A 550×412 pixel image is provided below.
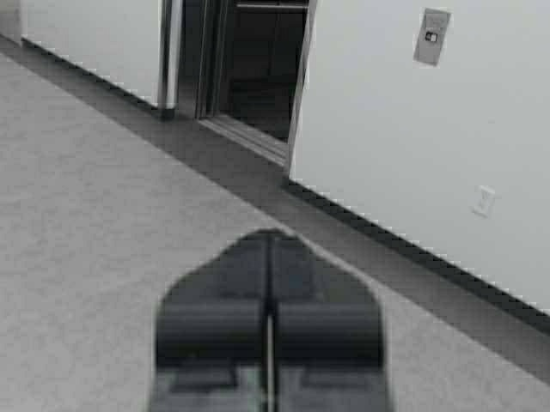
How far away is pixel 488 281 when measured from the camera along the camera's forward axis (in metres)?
2.323

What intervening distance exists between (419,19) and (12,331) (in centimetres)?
188.2

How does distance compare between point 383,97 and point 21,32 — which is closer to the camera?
point 383,97

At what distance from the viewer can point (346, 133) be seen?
2.671 m

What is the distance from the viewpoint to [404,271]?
2.439m

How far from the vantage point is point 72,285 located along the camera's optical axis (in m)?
2.002

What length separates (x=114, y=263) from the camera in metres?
2.158

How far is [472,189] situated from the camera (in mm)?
2289

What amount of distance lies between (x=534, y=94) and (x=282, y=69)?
9.165ft

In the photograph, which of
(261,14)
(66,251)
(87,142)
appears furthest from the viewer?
(261,14)

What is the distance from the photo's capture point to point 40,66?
4.263m

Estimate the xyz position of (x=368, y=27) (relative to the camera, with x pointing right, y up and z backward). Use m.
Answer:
(0.403, 0.843, -2.462)

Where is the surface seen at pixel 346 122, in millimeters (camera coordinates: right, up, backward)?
(334, 464, -2656)

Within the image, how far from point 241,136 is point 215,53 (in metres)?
0.585

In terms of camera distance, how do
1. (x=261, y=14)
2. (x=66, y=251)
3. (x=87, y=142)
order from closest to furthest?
(x=66, y=251) < (x=87, y=142) < (x=261, y=14)

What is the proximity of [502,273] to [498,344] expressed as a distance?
1.080 ft

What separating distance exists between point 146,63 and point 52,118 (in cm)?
68.7

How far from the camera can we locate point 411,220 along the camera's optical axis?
2523mm

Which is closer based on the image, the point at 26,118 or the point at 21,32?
the point at 26,118

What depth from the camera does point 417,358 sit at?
1.934 meters

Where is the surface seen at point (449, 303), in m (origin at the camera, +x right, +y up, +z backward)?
(0.696, -0.326, -2.269)

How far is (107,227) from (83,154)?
0.778 meters

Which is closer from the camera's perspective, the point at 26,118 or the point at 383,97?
the point at 383,97
